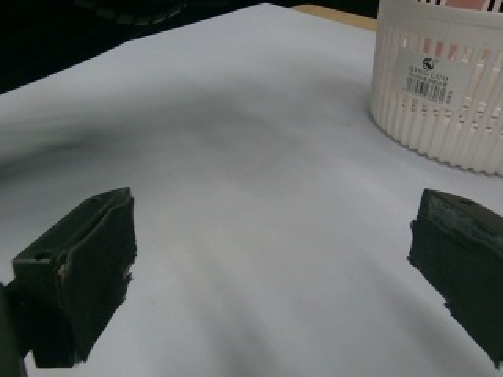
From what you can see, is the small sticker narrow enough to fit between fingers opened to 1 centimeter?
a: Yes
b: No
b
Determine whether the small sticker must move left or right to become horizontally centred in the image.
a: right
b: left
b
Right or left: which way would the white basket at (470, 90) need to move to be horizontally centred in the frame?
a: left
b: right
a
